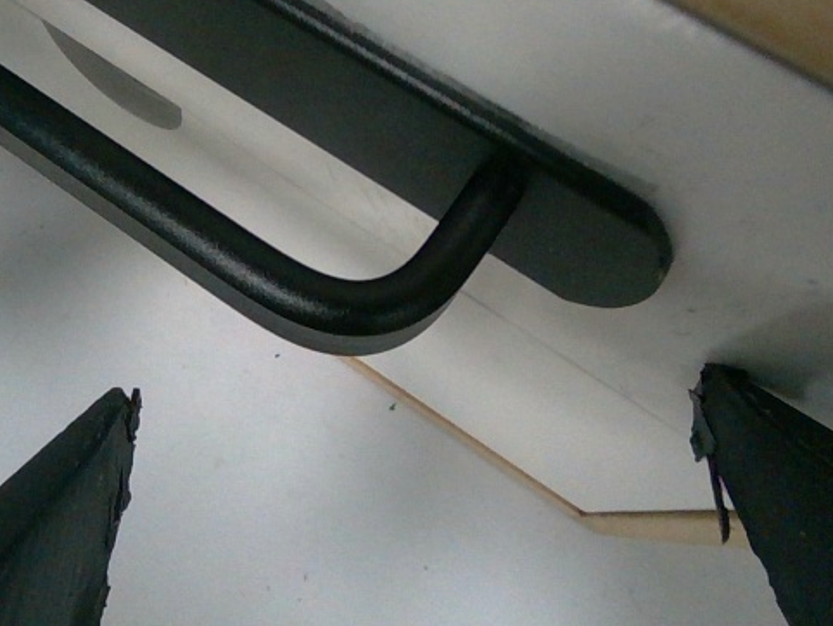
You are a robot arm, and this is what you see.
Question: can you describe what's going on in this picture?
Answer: a black bar-shaped handle on a long rounded plate is fixed to a white surface, seen close up and at a slant. two dark gripper fingers with ragged tips poke in from the lower left and lower right. there's also some light tan edging and a few dark specks on the white.

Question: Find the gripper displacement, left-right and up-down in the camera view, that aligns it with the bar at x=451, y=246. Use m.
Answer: Right 0.006 m, then up 0.029 m

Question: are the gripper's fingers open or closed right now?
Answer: they're open, with a wide gap between them.

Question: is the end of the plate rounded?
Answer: yes, the end of the plate that's in view is rounded.

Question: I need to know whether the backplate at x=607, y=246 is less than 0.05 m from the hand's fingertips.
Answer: Yes

